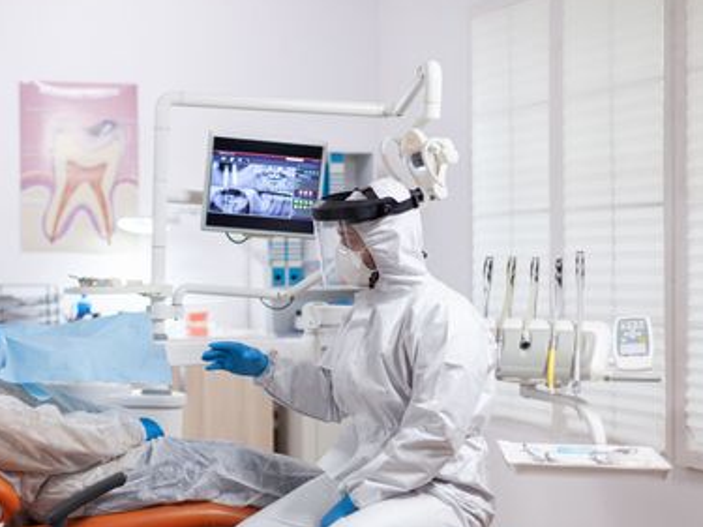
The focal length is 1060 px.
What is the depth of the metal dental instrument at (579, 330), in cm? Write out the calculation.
Edge pixels: (580, 250), (576, 394)
Actual size ≈ 39.3 cm
Apparent size = √((580 − 576)² + (394 − 250)²) = 144 px
Depth = focal length × actual size ÷ apparent size = 1060 × 39.3 ÷ 144 = 289.3 cm
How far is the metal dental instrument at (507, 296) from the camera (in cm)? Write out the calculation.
Edge pixels: (515, 256), (500, 348)
Actual size ≈ 26.3 cm
Apparent size = √((515 − 500)² + (348 − 256)²) = 93 px
Depth = focal length × actual size ÷ apparent size = 1060 × 26.3 ÷ 93 = 299.8 cm
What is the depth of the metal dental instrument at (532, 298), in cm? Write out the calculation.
Edge pixels: (538, 256), (524, 351)
Actual size ≈ 26.4 cm
Apparent size = √((538 − 524)² + (351 − 256)²) = 96 px
Depth = focal length × actual size ÷ apparent size = 1060 × 26.4 ÷ 96 = 291.5 cm
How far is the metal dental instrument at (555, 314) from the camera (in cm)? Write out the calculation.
Edge pixels: (559, 255), (551, 389)
Actual size ≈ 36.4 cm
Apparent size = √((559 − 551)² + (389 − 255)²) = 134 px
Depth = focal length × actual size ÷ apparent size = 1060 × 36.4 ÷ 134 = 287.9 cm
